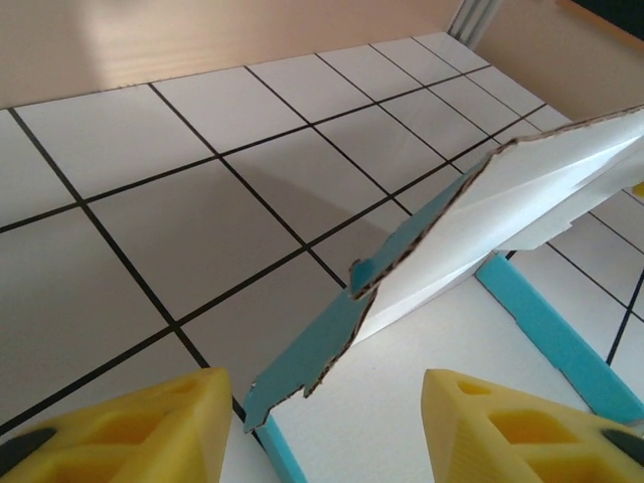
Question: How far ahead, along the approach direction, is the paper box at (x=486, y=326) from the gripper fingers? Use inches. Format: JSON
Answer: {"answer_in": 6.0}

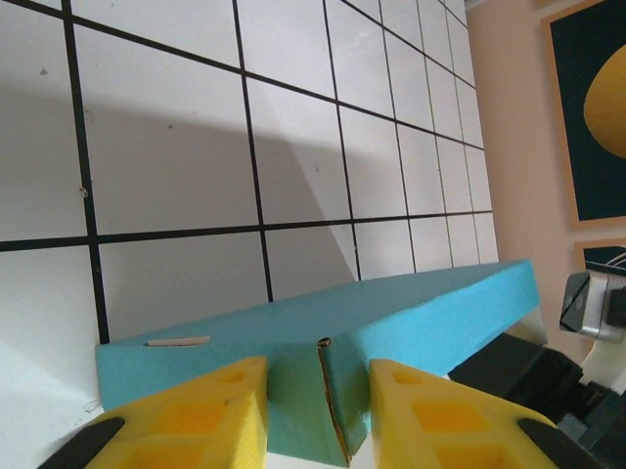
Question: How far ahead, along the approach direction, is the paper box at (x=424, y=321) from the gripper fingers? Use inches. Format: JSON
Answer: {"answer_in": 1.1}

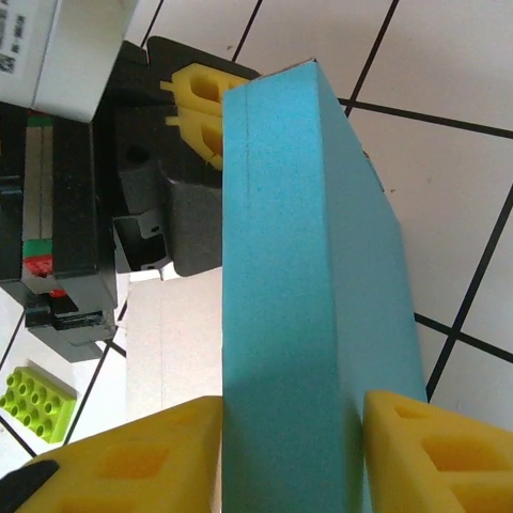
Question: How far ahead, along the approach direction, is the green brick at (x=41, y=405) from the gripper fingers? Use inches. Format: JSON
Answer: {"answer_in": 6.0}

